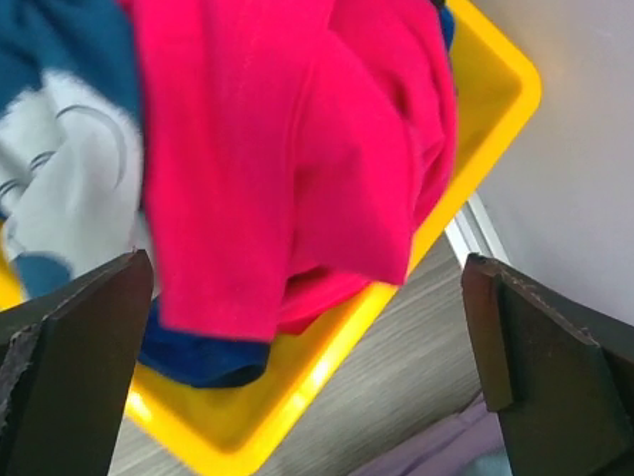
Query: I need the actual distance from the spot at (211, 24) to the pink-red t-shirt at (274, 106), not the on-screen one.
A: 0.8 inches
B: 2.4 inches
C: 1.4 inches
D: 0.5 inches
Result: C
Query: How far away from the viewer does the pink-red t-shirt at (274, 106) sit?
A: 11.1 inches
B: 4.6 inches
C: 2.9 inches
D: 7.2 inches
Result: D
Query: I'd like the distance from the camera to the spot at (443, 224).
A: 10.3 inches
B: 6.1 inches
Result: A
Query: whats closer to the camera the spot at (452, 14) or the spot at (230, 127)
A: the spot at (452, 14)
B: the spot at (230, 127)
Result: B
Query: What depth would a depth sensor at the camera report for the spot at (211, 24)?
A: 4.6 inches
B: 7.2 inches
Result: B
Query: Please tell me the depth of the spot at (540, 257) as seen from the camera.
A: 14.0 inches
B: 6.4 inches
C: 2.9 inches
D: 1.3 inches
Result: A
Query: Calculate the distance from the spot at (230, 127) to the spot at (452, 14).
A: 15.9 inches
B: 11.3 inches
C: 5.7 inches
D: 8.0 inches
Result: C
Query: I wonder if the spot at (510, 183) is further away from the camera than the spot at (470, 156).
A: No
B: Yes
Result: B
